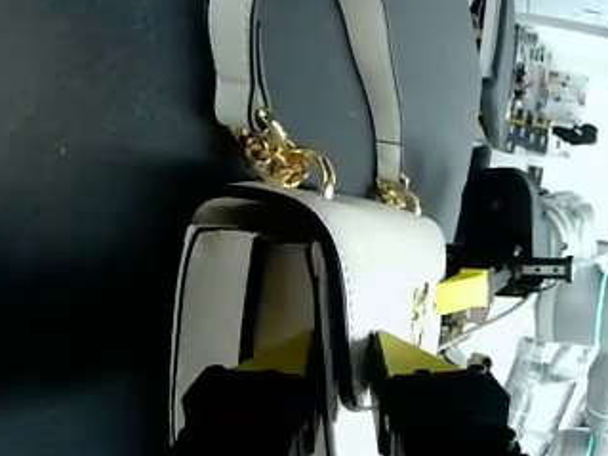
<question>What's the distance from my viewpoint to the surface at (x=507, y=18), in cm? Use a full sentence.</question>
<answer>From the lens, the surface at (x=507, y=18) is about 126.5 cm away.</answer>
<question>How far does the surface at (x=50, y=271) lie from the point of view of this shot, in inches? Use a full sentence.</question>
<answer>From the lens, the surface at (x=50, y=271) is about 3.3 in away.</answer>
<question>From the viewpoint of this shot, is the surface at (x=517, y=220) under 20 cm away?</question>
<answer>No.</answer>
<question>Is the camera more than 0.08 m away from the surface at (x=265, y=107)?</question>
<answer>Yes.</answer>
